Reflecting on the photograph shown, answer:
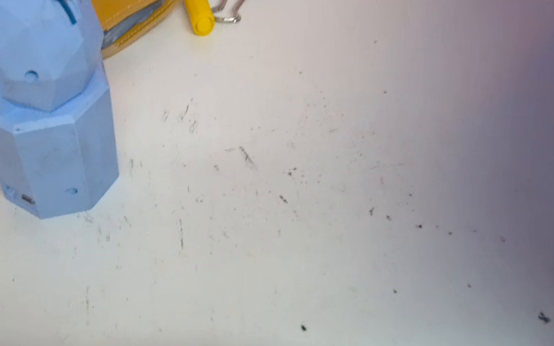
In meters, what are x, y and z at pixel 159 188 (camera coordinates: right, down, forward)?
(-0.057, 0.007, 0.223)

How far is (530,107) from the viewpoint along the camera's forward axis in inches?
11.95

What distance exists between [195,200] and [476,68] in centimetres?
18.8

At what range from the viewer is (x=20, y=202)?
0.640 ft

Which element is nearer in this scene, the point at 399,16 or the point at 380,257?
the point at 380,257

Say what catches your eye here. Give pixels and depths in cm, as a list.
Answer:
- yellow cap (199,13): 30.5 cm

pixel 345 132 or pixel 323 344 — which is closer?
pixel 323 344

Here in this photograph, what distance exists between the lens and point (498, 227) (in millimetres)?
244

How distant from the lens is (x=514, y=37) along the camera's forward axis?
348mm

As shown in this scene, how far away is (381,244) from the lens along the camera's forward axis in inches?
8.88

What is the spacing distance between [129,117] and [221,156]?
57 mm

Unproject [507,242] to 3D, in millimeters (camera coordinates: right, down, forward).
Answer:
(93, 30, 239)

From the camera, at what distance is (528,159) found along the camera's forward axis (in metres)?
0.277

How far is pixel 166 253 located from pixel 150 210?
0.025 metres

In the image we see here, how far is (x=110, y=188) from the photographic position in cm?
21.7

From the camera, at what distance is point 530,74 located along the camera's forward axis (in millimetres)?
324

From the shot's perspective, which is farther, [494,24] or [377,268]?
[494,24]
